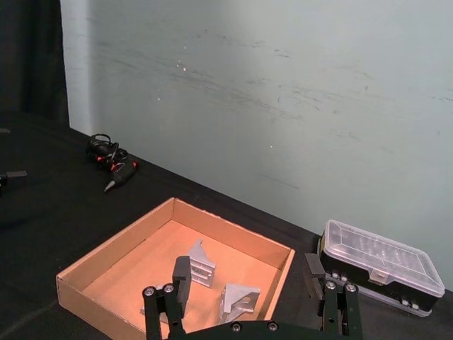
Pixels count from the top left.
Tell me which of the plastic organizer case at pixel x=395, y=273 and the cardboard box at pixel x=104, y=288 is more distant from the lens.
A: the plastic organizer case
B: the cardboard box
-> A
